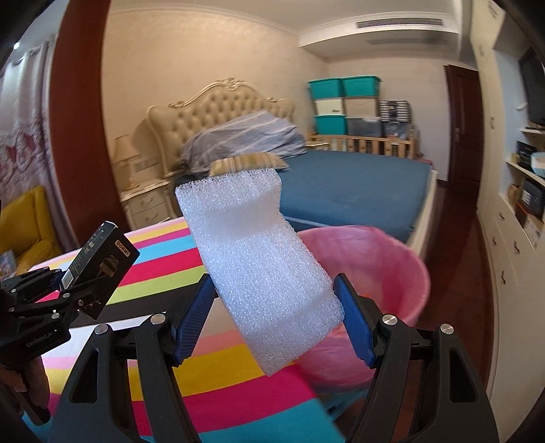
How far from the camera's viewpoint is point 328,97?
2837mm

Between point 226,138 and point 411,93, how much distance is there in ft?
10.47

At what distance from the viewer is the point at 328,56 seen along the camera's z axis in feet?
10.07

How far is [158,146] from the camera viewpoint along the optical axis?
5.695 ft

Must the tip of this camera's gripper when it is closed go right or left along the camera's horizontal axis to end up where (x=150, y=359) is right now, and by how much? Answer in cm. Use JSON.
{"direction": "left", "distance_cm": 4.3}

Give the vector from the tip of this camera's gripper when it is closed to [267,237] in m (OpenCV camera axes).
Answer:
(-0.006, -0.030, 0.004)

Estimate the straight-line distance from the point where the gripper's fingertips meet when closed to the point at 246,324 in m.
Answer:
0.04

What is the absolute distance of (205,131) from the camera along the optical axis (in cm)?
162.6

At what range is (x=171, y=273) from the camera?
31.7cm

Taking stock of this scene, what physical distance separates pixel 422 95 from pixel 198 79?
3.39 meters

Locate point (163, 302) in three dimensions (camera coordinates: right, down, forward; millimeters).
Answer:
(-158, 109, 256)

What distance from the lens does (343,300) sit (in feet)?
0.34

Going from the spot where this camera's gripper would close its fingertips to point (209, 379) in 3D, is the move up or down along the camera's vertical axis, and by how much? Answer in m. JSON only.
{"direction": "down", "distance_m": 0.113}

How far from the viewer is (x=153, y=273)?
0.32 metres

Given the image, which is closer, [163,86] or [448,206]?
[163,86]

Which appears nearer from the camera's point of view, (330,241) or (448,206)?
(330,241)

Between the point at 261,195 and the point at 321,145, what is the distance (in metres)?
3.27

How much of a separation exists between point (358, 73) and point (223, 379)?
4442 mm

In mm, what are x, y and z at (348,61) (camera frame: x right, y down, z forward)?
(1423, -3189, 2954)

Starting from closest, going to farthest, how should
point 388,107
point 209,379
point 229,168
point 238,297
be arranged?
point 238,297 < point 209,379 < point 229,168 < point 388,107

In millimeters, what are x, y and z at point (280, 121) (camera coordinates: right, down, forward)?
(65, -1099, 2023)

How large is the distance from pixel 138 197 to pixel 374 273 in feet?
5.66

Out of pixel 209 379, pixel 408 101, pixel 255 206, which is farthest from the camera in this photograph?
pixel 408 101

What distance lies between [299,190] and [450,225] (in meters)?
1.81

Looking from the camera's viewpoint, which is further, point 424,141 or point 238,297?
point 424,141

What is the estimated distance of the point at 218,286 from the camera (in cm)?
10.6

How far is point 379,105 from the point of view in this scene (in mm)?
2349
